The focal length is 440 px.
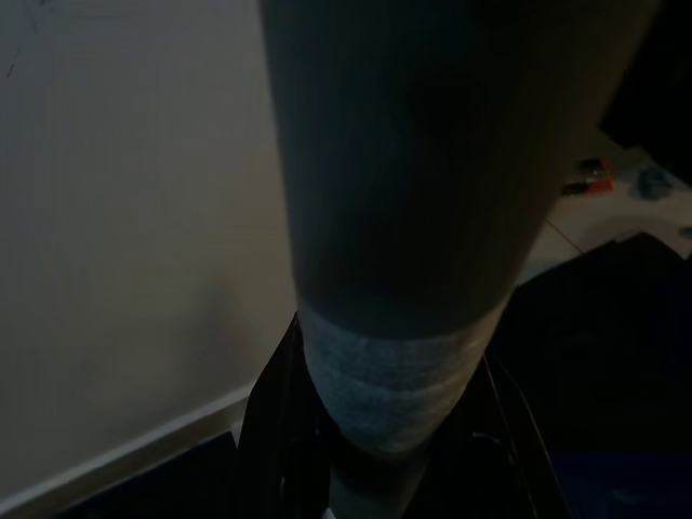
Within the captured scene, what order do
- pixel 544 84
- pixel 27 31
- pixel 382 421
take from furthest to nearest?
pixel 27 31 > pixel 382 421 > pixel 544 84

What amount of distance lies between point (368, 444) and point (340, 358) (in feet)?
0.060

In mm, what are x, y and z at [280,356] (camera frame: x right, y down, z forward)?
(-12, 17, 78)

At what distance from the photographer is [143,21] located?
0.291m

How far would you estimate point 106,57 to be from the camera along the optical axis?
0.966ft

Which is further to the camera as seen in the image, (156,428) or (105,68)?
(156,428)

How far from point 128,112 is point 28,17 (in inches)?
2.99

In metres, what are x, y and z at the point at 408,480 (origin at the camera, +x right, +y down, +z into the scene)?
(0.011, 0.039, 0.077)

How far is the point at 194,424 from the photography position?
671mm

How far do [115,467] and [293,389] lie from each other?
729mm

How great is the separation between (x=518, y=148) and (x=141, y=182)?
14.80 inches

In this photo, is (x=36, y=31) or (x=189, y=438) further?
(x=189, y=438)

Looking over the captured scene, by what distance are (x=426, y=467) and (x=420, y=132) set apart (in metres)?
0.061

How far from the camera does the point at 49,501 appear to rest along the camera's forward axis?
0.619 metres

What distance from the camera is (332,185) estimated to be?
0.162 ft

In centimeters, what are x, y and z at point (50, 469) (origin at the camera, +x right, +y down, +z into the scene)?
(-39.2, 27.8, 57.5)

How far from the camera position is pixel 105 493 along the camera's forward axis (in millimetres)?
673

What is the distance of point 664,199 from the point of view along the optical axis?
3.087 ft

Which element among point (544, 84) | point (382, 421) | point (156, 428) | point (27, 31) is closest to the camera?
point (544, 84)

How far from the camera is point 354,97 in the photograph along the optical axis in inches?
1.71

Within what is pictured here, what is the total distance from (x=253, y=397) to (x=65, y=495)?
75.5 centimetres

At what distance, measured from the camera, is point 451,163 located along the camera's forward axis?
44 mm

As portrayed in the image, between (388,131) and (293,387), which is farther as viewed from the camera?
(293,387)
